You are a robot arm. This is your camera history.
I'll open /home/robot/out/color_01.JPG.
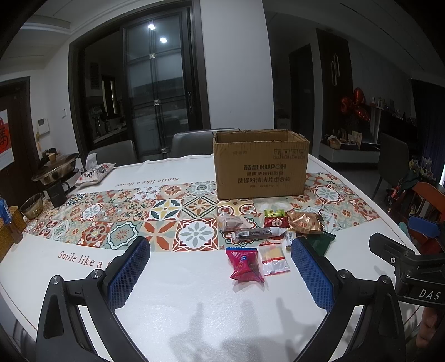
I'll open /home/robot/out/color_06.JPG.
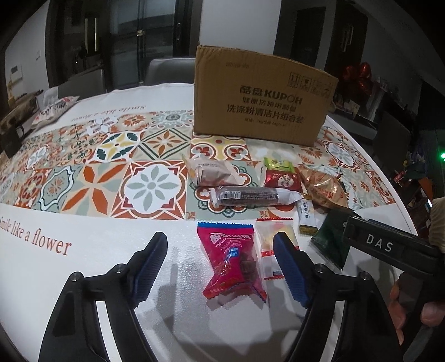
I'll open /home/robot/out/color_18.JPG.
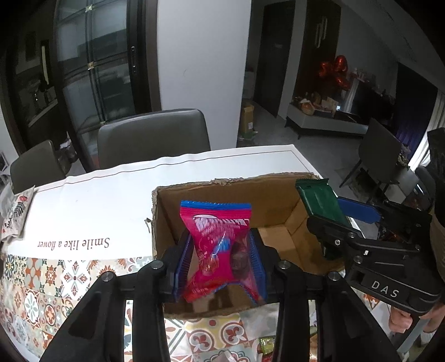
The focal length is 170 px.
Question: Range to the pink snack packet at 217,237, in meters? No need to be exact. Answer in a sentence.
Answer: I'd say 0.10 metres.

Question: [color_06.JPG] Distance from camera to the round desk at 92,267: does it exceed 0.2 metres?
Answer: nope

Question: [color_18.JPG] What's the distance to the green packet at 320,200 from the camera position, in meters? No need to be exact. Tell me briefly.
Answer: Around 0.15 metres.

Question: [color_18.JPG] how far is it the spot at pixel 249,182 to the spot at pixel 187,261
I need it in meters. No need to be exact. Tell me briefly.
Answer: 0.15 metres or so.

